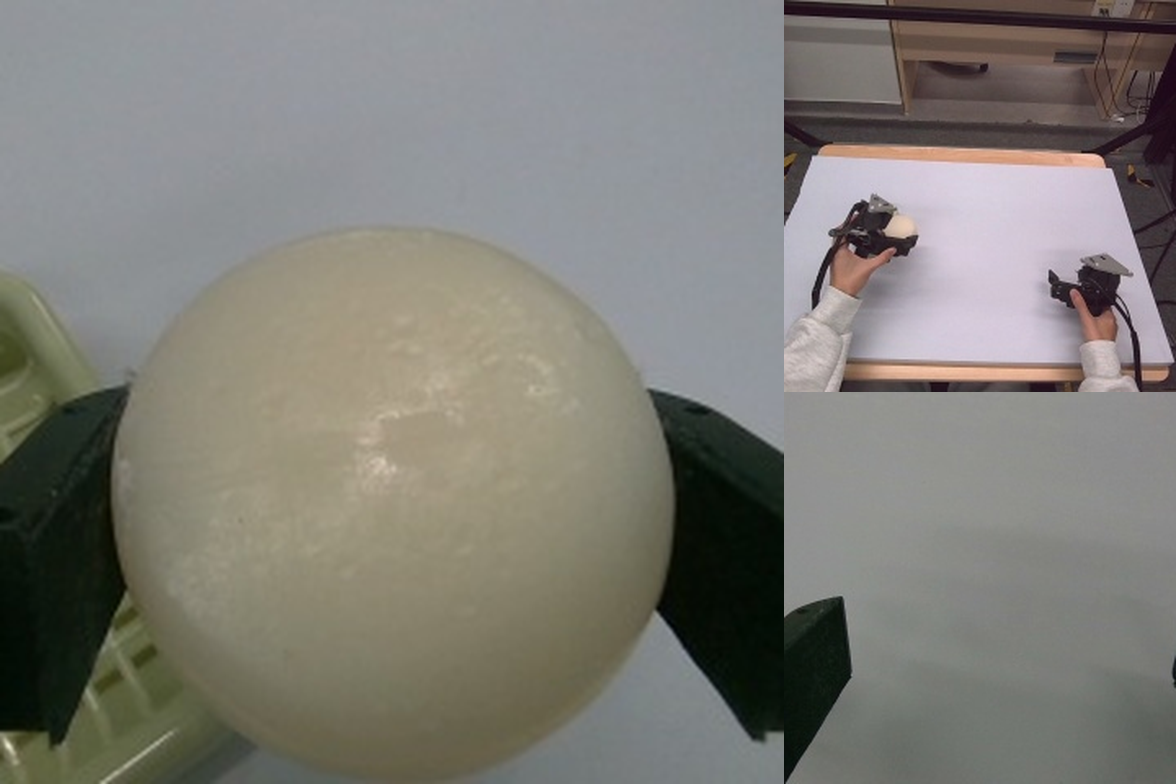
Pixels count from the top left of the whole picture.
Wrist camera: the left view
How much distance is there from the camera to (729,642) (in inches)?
3.15

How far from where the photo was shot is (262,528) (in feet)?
0.221

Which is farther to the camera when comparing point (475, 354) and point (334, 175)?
point (334, 175)

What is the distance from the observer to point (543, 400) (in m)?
0.074

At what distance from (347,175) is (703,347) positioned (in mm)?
118

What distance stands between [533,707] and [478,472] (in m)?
0.022

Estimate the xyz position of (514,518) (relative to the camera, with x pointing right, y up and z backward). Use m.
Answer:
(0.011, -0.012, -0.069)

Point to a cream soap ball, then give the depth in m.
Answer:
(393, 507), 0.068 m

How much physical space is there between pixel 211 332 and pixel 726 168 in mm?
226

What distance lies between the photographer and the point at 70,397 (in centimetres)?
15.0

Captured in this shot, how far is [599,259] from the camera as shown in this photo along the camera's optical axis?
0.737ft

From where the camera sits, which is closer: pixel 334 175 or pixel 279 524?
pixel 279 524

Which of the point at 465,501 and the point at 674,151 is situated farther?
the point at 674,151

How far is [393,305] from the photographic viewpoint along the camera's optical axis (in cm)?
7.6

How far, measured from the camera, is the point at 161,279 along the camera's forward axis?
7.98 inches

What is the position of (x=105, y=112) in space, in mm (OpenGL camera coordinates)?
(-98, 96, -231)

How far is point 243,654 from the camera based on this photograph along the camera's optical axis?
65 mm

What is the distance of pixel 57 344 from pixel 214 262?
0.065 meters
